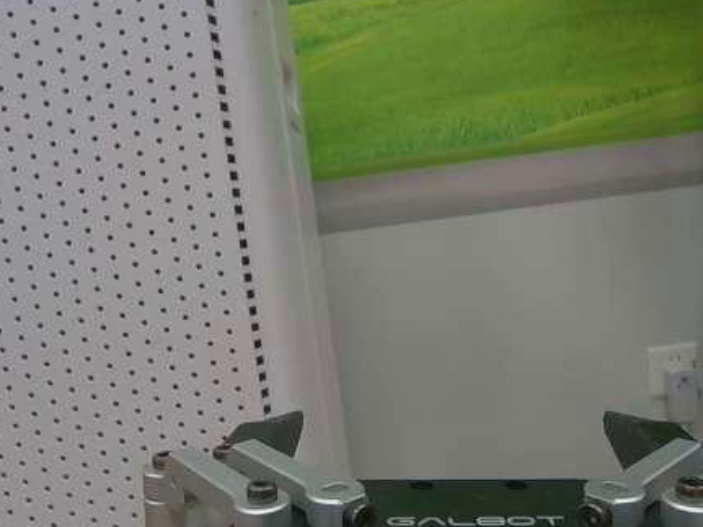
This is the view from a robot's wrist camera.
The spot at (648, 30) vs the appliance at (59, 284): is the first one nearer the camera? Yes or no? no
Guess how far the spot at (341, 325) is from the lens. Answer in centimetres. 105.2 centimetres
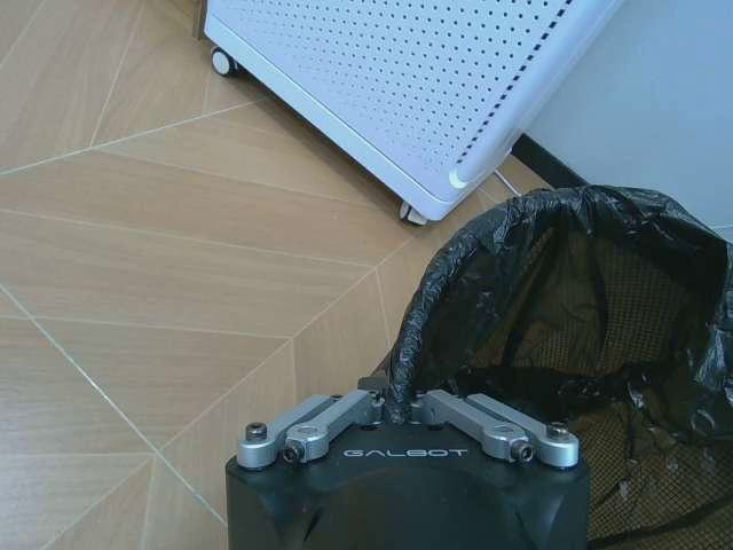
The spot at (306, 350) vs the spot at (152, 510): is the first one nearer the camera? Yes or no? no
Guess how far the spot at (16, 447) is from the lens. Answer in centimetres. 40.3 centimetres
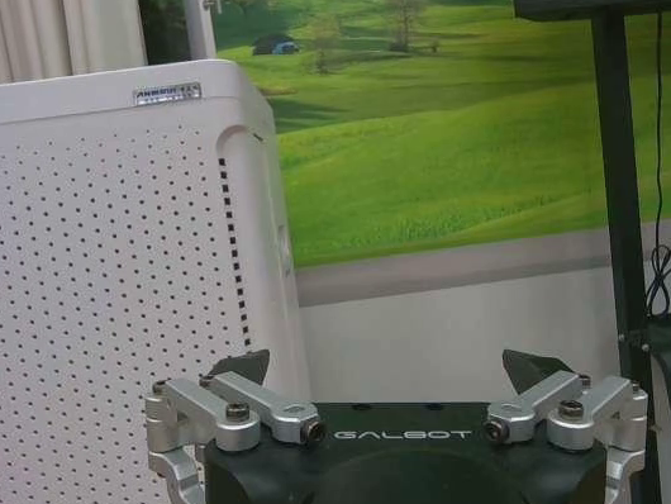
The appliance at (95, 315) vs the spot at (608, 172): is the first one nearer the camera? Yes or no? yes
Guess how far the spot at (661, 422) is from the lens. Answer in centimetres. 105.2 centimetres
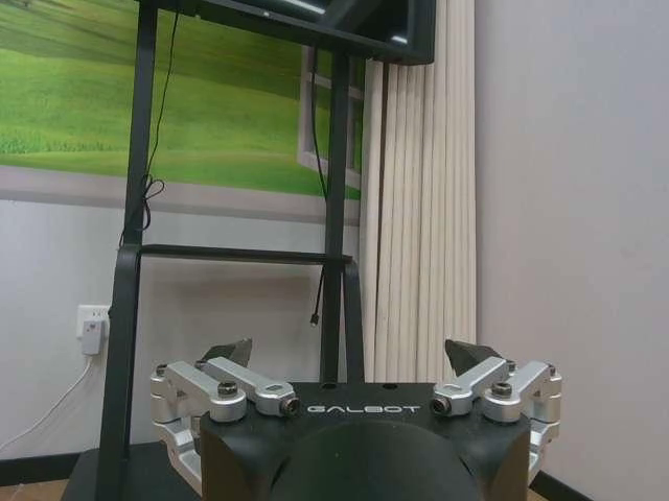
The spot at (546, 69) vs the black TV stand at (124, 313): is the first one nearer the camera? Yes or no? no
Guess how far the spot at (465, 72) is from the lens. Answer in centimetres. 126.8 centimetres
